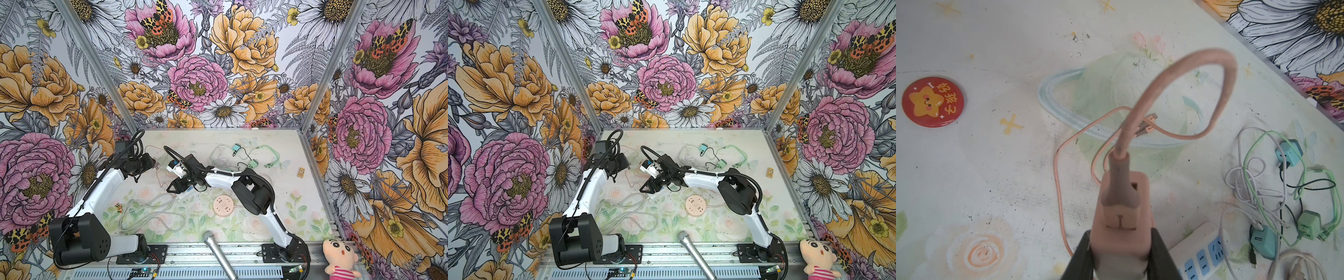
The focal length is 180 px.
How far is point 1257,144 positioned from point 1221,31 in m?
0.236

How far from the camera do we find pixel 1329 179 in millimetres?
482

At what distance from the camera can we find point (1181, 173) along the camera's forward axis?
307 millimetres

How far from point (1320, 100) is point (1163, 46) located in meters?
0.565

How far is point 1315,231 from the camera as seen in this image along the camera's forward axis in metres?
0.396

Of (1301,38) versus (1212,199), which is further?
(1301,38)

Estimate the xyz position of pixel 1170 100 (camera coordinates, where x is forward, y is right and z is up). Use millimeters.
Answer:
(312, 86, 63)

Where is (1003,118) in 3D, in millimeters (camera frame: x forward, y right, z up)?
(215, -137, 23)

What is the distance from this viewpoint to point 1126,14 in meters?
0.293

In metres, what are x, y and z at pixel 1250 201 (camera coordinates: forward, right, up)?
(0.366, 0.258, -0.114)

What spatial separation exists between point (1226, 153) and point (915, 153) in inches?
17.37

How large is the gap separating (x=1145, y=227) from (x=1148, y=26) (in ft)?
1.040

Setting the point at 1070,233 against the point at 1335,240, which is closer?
the point at 1070,233

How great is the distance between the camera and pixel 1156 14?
317 millimetres

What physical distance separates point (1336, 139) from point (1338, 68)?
21.8cm

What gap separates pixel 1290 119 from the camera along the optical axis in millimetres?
450

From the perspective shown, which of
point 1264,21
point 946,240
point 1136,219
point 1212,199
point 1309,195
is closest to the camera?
point 1136,219

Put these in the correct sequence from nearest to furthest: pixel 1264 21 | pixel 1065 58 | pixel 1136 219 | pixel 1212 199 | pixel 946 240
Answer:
pixel 1136 219
pixel 946 240
pixel 1065 58
pixel 1212 199
pixel 1264 21

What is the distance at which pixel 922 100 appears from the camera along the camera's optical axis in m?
0.186

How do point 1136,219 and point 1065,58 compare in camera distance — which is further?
point 1065,58

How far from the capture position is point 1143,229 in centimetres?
7.7

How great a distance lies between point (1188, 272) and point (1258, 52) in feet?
1.619

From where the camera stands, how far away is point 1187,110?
32.5cm
